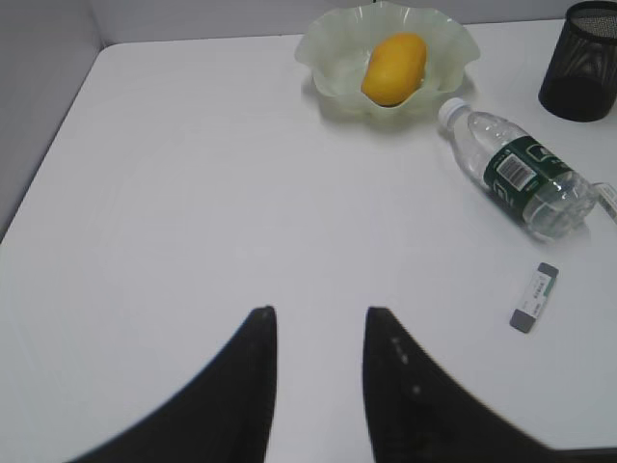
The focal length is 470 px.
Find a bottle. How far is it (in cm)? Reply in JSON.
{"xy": [496, 151], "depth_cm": 44.2}
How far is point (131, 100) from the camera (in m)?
0.603
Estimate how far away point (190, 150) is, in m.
0.535
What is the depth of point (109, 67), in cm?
65.8
